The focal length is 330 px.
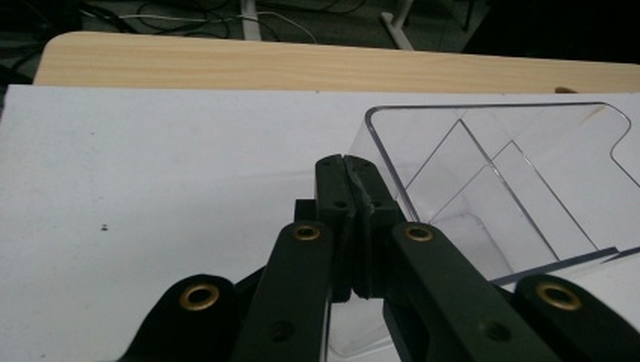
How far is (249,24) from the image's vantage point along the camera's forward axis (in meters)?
1.429

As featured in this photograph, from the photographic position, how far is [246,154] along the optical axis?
215 mm

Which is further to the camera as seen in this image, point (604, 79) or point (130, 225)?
point (604, 79)

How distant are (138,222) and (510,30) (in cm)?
144.4

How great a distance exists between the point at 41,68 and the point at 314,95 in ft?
0.678

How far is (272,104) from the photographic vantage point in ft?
0.812

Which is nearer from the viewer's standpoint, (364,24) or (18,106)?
(18,106)

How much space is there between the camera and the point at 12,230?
6.13 inches

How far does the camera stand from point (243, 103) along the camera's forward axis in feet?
0.792

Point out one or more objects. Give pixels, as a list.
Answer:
- clear plastic organizer [520,174]

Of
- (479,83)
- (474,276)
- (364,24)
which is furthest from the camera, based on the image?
(364,24)

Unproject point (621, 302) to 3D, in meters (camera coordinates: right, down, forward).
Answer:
(0.196, 0.079, 0.212)

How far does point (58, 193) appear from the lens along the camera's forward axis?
170 mm

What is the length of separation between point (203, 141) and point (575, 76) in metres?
0.498

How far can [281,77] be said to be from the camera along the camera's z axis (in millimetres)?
301

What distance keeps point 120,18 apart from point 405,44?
1245mm

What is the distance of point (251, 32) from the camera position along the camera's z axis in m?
1.401

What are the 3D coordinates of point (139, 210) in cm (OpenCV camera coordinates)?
(-9.7, 1.6, 17.6)
